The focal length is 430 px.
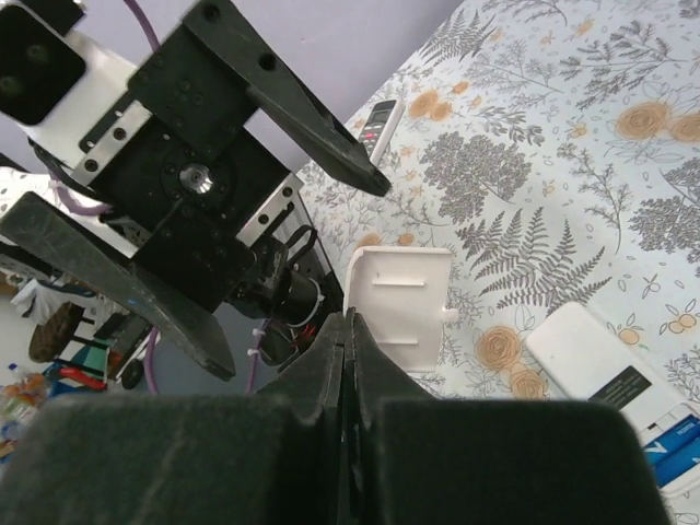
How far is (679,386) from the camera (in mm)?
280

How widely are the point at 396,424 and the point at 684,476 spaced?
12.73 inches

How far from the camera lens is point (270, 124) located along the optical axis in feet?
2.274

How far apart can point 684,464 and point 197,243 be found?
307mm

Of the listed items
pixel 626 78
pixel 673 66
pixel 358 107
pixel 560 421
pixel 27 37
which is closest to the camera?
pixel 560 421

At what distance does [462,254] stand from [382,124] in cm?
25.6

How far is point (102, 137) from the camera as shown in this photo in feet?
0.671

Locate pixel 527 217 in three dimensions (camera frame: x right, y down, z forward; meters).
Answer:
(0.169, -0.048, 0.407)

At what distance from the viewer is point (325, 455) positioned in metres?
0.051

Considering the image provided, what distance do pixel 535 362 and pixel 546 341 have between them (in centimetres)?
2.6

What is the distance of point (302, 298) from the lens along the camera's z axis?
0.509 m

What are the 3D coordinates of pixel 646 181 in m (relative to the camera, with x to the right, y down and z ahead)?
(0.244, -0.071, 0.349)

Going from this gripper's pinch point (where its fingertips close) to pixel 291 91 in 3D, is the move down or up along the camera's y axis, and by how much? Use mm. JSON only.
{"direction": "up", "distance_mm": 94}

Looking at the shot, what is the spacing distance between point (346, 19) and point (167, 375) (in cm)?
62.2

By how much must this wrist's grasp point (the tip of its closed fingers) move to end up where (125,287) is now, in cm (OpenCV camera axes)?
(-9.1, -1.1, 2.7)

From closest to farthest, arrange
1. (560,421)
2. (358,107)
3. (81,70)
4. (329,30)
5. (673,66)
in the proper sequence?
(560,421) → (81,70) → (673,66) → (329,30) → (358,107)

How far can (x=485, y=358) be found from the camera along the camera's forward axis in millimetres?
375

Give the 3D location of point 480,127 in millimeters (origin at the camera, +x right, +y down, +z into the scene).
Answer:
(151, -162, 497)

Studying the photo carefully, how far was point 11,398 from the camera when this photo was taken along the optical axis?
1.957m

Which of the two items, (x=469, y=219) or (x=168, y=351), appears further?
(x=168, y=351)

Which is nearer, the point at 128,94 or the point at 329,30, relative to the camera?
the point at 128,94

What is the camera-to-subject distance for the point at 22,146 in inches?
22.74

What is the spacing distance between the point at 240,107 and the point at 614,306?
30.1cm

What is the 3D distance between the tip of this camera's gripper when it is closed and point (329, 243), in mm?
442

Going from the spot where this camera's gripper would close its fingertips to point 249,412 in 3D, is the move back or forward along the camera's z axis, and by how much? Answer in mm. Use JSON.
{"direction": "back", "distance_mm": 115}

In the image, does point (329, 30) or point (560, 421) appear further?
point (329, 30)

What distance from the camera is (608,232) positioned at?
352mm
